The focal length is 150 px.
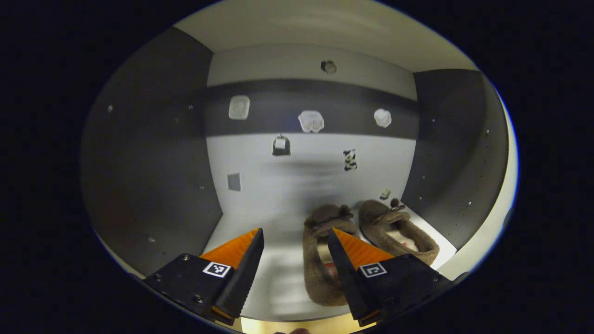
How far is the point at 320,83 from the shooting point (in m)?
0.229

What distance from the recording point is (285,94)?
23.3 centimetres

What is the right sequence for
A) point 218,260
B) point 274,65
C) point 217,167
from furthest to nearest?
point 217,167, point 274,65, point 218,260

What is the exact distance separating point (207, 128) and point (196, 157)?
0.228 ft

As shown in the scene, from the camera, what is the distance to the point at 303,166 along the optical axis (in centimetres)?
29.1

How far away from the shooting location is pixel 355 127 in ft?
0.894

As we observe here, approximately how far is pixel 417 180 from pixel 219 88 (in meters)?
0.512

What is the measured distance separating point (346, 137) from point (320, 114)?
0.245 feet

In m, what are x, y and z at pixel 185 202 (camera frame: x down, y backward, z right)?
(0.057, -0.174, -0.168)

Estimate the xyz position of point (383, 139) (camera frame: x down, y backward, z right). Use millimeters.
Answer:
(-76, -288, 194)

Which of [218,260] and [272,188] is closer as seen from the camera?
[218,260]

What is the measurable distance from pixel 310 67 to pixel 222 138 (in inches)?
8.76

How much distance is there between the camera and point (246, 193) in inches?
11.75

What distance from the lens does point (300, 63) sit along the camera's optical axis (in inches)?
8.05

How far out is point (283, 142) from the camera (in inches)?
10.61

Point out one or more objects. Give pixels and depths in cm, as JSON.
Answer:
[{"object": "back wall", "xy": [311, 151], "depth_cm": 28.2}]

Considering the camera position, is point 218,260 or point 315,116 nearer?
point 218,260

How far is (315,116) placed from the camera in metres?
0.257
